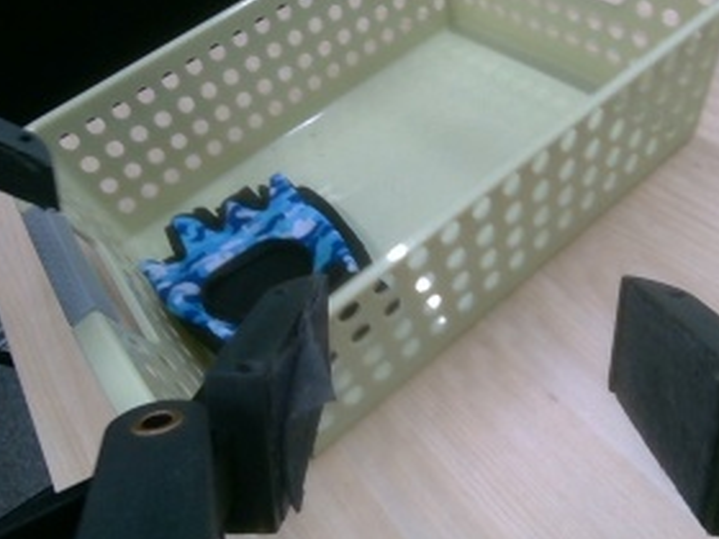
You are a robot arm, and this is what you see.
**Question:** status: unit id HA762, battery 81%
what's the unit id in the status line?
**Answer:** The unit id is HA762.

**Question:** Length of the straight line joining the blue patterned cloth at pixel (260, 260) and the point at (684, 191)? [centimetres]
**Answer:** ~20.7 centimeters.

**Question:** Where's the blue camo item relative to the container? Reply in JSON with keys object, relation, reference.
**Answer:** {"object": "blue camo glove", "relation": "in", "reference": "pale green perforated basket"}

**Question:** Depth of the blue patterned cloth at pixel (260, 260) from the viewer? [centimetres]
**Answer:** ~27.3 centimeters.

**Question:** From where this photo was taken, how far away is the point at (684, 191)? [centimetres]
**Answer:** ~25.5 centimeters.

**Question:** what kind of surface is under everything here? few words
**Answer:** Light wood-grain surface

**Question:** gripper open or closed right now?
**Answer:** The gripper is open.

